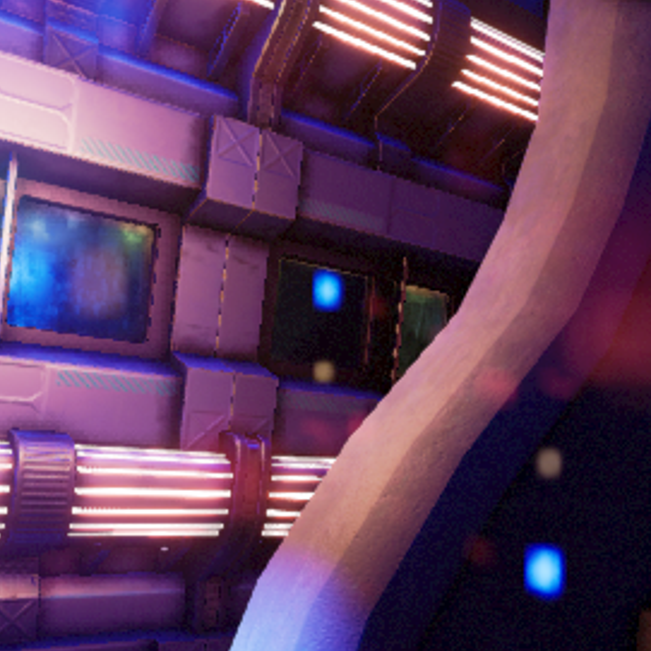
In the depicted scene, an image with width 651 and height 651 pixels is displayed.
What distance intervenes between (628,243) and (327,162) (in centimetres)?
358

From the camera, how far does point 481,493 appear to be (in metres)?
4.44

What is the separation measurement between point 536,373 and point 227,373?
331 cm

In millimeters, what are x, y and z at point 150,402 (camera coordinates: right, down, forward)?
(-1493, 714, 6966)

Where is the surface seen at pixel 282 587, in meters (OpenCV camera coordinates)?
(-0.24, 1.57, 4.49)

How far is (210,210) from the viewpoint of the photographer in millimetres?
7357

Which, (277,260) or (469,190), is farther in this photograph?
(469,190)

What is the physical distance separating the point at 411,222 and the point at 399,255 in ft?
1.32

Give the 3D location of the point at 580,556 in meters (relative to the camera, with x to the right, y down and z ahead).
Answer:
(1.83, 1.66, 5.17)

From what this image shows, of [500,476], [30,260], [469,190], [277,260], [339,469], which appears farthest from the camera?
[469,190]

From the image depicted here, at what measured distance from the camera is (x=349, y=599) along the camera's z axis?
4.13 meters

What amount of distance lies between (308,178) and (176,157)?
129 cm

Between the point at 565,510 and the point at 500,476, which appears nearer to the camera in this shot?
the point at 500,476

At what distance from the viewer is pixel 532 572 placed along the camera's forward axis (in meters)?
4.94

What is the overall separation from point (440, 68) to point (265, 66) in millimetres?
1766

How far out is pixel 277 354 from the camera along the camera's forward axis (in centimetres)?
833

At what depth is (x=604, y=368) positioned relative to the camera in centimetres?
532

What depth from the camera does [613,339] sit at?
211 inches

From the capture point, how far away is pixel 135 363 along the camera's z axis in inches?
283

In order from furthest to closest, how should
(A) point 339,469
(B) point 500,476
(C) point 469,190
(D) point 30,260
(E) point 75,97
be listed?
(C) point 469,190 > (D) point 30,260 > (E) point 75,97 > (A) point 339,469 > (B) point 500,476

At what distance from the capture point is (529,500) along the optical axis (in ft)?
16.2

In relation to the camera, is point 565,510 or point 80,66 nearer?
point 565,510

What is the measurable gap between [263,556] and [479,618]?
359 cm
